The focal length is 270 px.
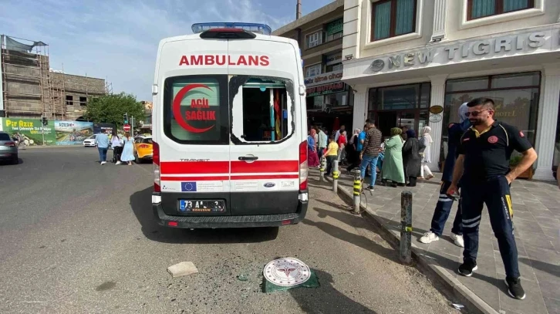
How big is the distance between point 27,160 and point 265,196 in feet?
56.3

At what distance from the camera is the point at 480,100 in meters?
2.82

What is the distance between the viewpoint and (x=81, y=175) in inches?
382

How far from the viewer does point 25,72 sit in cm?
3206

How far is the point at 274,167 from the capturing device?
140 inches

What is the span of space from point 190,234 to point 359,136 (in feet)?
22.8

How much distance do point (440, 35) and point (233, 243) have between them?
9548mm

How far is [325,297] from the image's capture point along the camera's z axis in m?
2.72

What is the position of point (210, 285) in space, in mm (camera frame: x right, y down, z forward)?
(-745, 1367, 2902)

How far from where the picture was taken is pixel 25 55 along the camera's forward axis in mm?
32031

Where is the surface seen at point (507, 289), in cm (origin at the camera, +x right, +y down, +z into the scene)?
(231, 135, 276)

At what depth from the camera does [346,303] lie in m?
2.64

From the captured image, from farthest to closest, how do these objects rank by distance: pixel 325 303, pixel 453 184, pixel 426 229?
pixel 426 229 → pixel 453 184 → pixel 325 303

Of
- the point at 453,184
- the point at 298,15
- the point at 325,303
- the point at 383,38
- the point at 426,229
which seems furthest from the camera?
the point at 298,15

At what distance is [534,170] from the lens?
27.6 ft

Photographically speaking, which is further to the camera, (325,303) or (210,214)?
(210,214)

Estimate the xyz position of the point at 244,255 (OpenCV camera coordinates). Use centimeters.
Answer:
(-46, 129, 356)

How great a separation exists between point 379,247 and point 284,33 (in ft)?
62.7

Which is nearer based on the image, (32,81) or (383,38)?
(383,38)

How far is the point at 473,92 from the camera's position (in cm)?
936

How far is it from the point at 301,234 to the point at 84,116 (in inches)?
1731

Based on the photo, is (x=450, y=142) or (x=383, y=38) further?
(x=383, y=38)

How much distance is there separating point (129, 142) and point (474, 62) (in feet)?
46.9
